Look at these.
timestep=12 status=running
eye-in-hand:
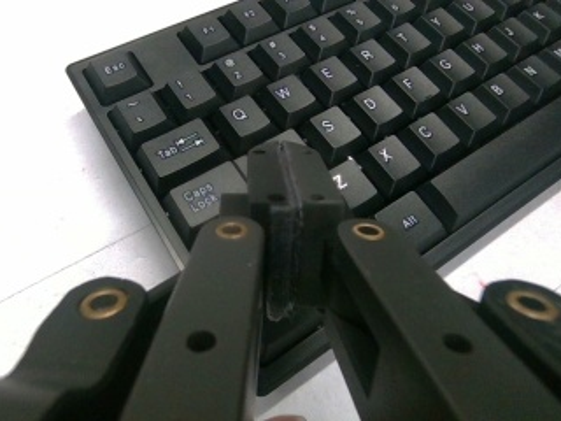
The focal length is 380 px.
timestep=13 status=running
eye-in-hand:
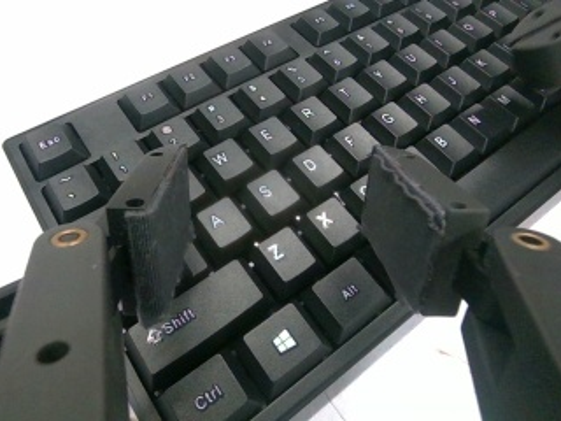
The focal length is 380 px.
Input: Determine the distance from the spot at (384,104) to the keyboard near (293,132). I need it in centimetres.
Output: 4.0 centimeters
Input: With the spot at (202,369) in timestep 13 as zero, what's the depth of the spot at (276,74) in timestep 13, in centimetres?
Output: Just about 5.7 centimeters.
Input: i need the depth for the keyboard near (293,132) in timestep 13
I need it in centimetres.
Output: 14.4 centimeters.
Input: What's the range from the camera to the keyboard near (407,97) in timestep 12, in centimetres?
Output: 13.9 centimeters from the camera.
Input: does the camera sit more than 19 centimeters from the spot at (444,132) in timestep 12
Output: No.
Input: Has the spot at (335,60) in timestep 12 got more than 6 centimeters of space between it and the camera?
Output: Yes.
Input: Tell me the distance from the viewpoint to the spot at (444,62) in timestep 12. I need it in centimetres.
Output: About 14.8 centimeters.
